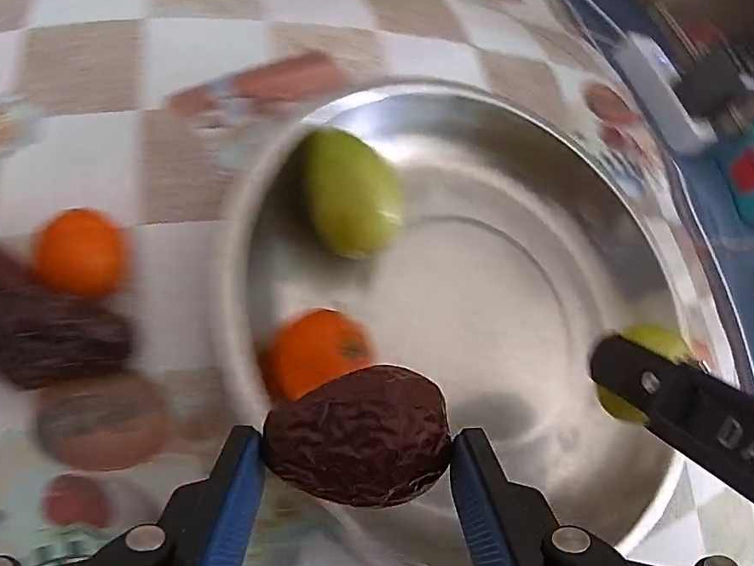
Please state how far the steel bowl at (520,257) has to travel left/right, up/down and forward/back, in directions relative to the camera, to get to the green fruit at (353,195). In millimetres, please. 84 mm to the left, then 18 mm up, then 59 mm back
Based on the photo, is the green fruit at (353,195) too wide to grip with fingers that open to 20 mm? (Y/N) Y
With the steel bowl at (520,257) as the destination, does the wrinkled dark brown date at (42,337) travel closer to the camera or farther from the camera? farther
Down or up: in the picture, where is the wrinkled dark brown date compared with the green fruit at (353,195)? down
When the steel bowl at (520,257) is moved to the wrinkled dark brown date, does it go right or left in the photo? left
